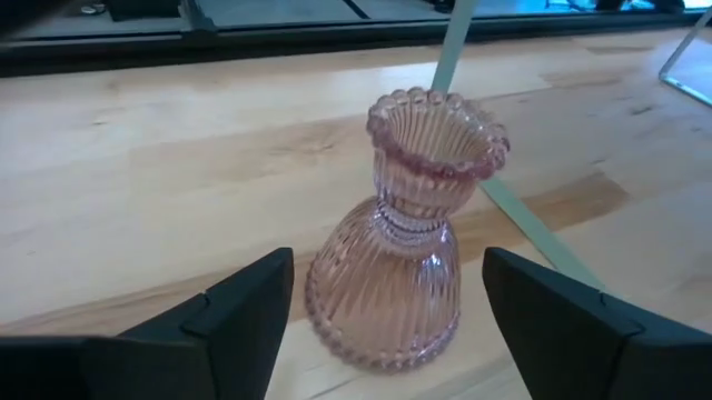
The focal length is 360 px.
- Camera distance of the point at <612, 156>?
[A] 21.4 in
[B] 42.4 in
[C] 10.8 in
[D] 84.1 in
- C
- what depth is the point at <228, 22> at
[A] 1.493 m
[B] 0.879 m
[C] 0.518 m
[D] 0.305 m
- D
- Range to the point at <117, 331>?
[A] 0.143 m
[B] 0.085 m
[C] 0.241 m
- A
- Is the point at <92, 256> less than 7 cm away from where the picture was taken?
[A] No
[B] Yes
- A
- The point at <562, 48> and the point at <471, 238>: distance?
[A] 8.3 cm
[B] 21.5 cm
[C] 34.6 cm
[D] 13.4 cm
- C
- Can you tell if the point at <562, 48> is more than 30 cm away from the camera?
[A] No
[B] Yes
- B
